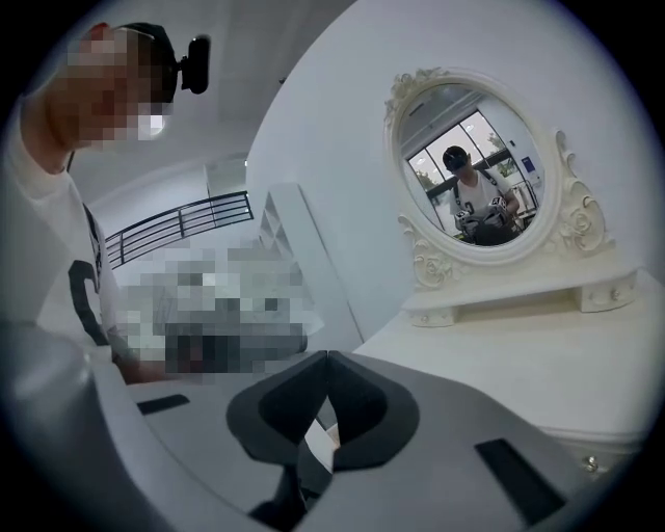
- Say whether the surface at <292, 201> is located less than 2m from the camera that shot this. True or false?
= true
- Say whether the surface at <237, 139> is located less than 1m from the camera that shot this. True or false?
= false
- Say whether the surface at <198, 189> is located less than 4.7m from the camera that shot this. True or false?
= true
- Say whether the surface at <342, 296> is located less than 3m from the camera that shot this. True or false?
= true
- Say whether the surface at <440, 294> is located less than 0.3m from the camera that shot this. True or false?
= false
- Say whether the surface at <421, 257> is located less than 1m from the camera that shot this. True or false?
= true
